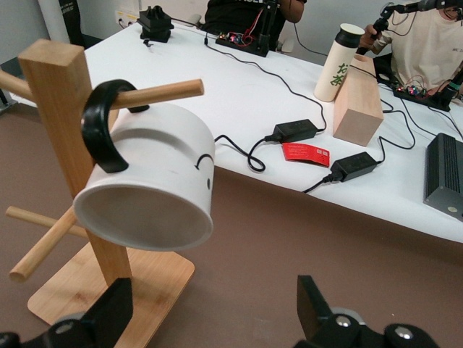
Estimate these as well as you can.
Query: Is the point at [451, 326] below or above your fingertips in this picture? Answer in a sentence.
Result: The point at [451, 326] appears below the fingertips in the picture.
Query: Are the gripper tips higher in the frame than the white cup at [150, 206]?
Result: No.
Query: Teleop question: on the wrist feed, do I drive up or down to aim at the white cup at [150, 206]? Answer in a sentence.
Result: For pointing at the white cup at [150, 206], the required shift in the wrist image is up.
